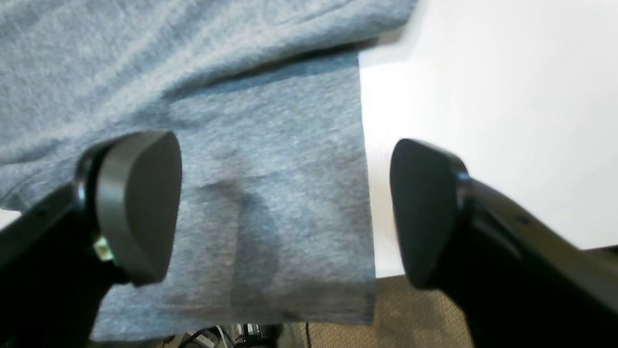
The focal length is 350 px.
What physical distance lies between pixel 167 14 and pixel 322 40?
3.44 inches

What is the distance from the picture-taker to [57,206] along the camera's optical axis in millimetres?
65

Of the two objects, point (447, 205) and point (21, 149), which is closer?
point (447, 205)

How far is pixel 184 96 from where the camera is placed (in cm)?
18.8

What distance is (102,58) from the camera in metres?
0.193

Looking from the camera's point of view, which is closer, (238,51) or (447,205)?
(447,205)

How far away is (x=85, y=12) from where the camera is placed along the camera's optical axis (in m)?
0.193

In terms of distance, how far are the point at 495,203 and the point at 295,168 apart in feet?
0.401

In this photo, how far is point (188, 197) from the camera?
190 mm

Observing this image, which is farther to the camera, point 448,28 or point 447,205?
point 448,28

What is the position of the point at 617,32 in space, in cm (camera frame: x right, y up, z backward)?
(14.0, 6.4, -17.1)

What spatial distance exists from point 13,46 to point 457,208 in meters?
0.256

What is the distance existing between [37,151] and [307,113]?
164 mm

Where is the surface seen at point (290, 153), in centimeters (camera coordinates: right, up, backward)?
(-1.0, 1.0, -18.5)

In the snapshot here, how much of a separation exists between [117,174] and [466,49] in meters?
0.169

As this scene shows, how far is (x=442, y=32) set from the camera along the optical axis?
17.8 cm

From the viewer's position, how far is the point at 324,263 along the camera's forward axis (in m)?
0.184

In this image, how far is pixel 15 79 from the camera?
0.198 metres

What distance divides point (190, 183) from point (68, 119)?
0.085 meters

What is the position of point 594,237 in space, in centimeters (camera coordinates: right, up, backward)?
(13.6, -3.1, -17.4)

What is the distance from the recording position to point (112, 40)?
192mm
